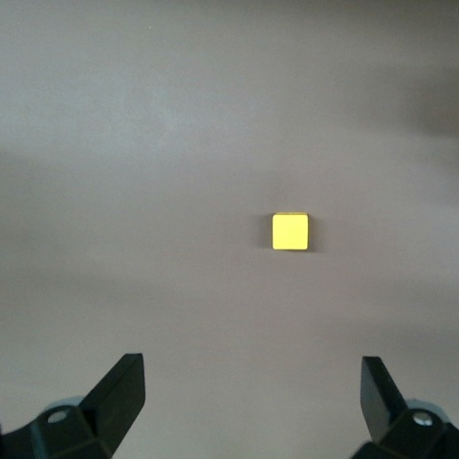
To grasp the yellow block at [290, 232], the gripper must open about 53mm.
